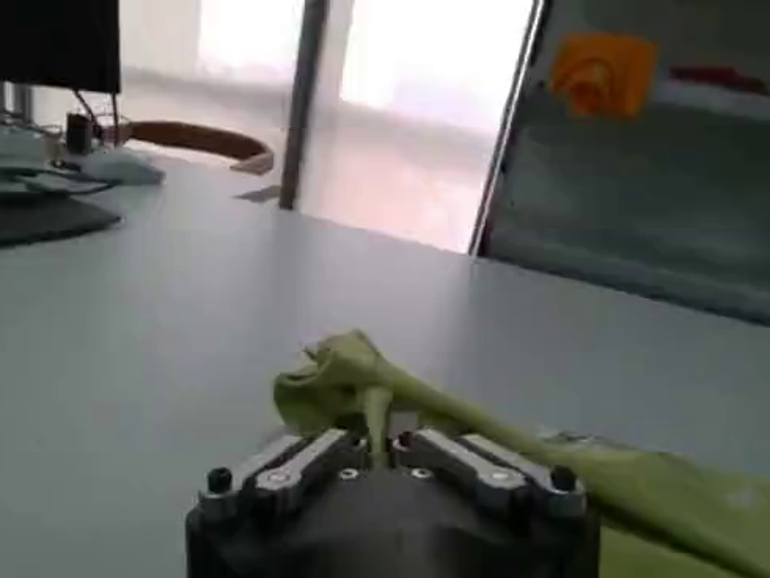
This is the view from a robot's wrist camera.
Not the length, the width: how wide is the fabric at (605, 63) (centimetres)? A rough figure will do. Write numbers in words.
=> Eighteen centimetres.
From this vantage point, how far off is the fabric at (605, 63) (centimetres)? A rough figure will do. Write numbers in words.
=> Ninety-nine centimetres.
